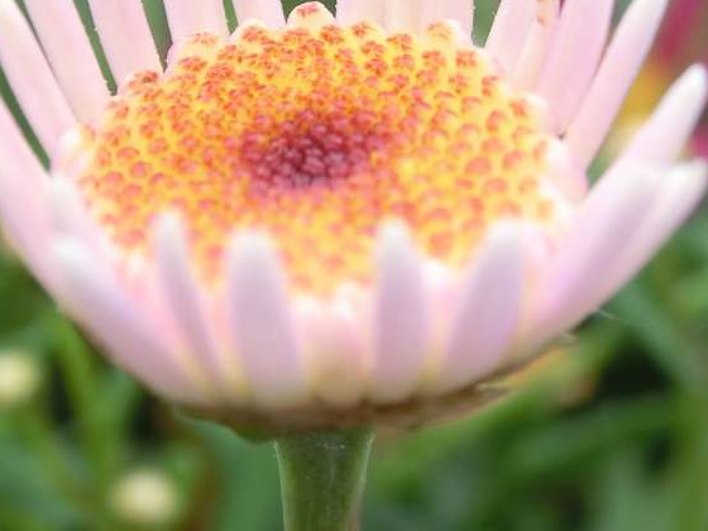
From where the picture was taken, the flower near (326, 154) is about 9 cm away.
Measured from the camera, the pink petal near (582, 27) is 9 cm away.
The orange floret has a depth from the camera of 9 cm.
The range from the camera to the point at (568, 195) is 9 cm.
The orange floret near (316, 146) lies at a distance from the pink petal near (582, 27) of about 1 cm.
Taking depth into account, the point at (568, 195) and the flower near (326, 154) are 1 cm apart.
